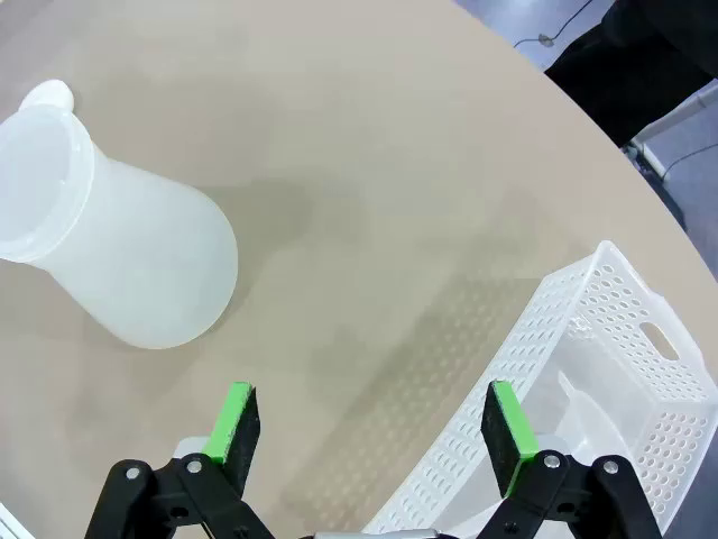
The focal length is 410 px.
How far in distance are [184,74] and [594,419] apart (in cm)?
43.2

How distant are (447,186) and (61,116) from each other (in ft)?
0.828

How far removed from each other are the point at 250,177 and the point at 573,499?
25.5 cm

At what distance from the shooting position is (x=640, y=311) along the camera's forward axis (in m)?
0.245

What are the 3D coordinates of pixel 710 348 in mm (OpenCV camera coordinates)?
(394, 82, 333)

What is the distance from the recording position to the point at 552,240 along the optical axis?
302 mm

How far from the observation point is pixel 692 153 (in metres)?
1.600

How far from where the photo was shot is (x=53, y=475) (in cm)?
20.8

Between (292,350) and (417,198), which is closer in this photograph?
(292,350)

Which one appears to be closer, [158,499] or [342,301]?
[158,499]

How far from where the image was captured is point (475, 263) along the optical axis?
286 mm

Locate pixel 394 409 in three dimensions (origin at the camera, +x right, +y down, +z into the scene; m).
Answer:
(0.021, 0.089, 0.261)

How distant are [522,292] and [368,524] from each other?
203 mm

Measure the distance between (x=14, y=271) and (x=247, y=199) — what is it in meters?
0.193

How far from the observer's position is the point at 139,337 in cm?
20.5

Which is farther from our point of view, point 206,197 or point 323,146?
point 323,146

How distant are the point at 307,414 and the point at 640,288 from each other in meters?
0.238

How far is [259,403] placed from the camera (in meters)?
0.246

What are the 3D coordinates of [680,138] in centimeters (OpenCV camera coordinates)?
(171.1, -74.3, 161.8)

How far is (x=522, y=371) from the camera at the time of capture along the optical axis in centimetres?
21.8

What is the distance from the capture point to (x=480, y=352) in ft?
0.911
